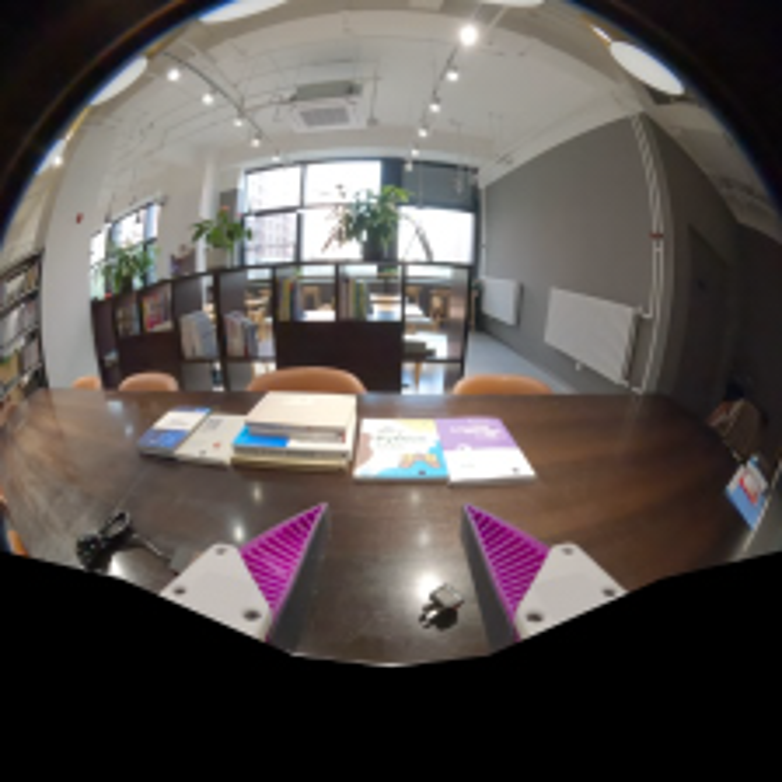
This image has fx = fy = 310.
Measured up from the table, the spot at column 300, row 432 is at 3 inches.
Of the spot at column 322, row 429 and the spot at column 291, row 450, the spot at column 322, row 429 is higher.
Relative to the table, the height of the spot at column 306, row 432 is 3 inches.
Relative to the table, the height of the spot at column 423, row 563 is 0 inches.
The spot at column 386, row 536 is 0 inches above the table.
